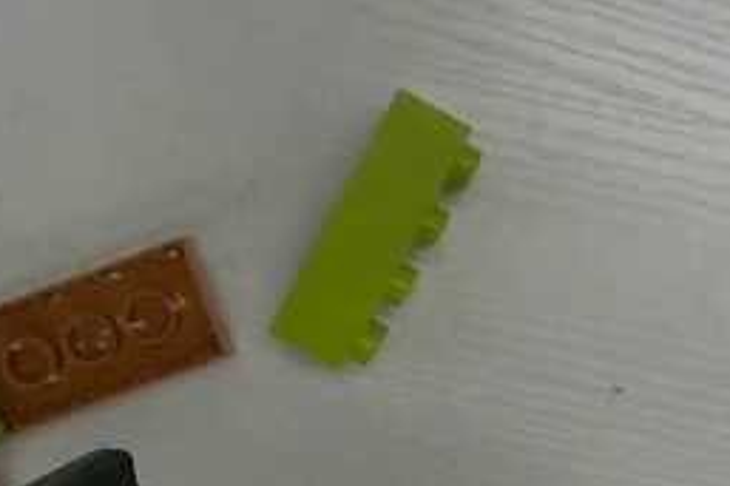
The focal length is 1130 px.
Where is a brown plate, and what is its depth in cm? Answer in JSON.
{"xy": [92, 333], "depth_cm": 27.9}
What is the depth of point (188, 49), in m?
0.28
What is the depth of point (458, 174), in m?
0.26
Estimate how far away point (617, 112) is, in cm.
28.5
